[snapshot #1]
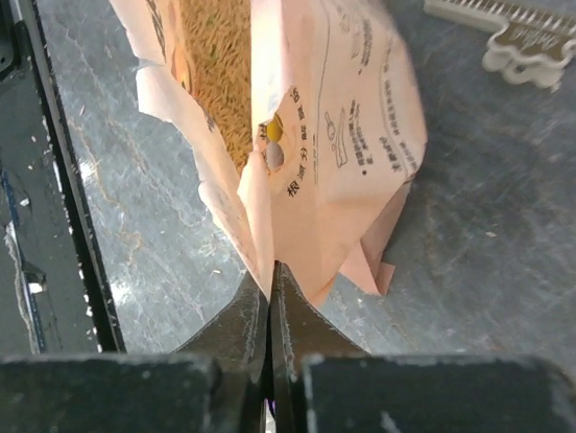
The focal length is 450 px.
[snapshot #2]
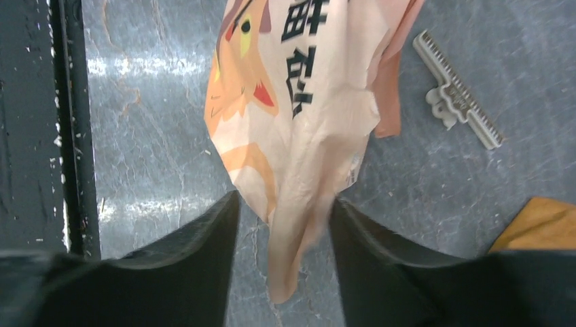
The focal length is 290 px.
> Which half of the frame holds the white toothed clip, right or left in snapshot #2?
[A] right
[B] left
[A]
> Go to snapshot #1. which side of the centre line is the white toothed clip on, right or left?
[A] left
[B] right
[B]
